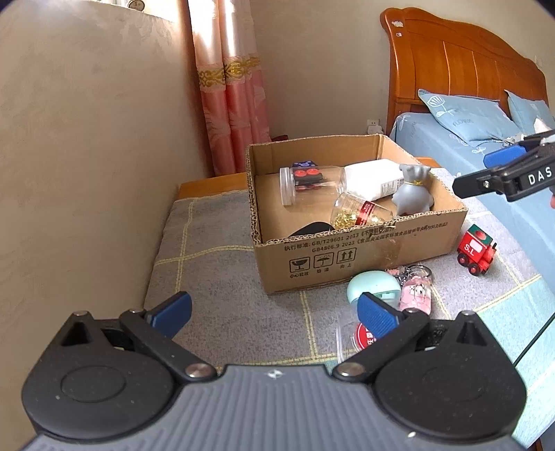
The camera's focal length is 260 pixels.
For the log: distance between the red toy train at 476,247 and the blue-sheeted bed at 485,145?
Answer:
Approximately 101.0cm
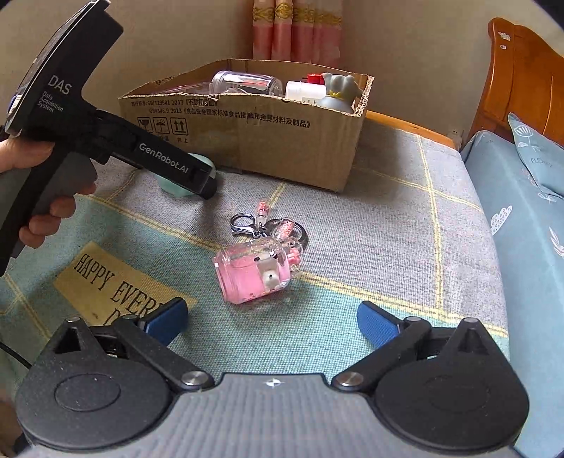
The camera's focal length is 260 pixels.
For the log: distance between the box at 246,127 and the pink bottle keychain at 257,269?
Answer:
Approximately 13.1cm
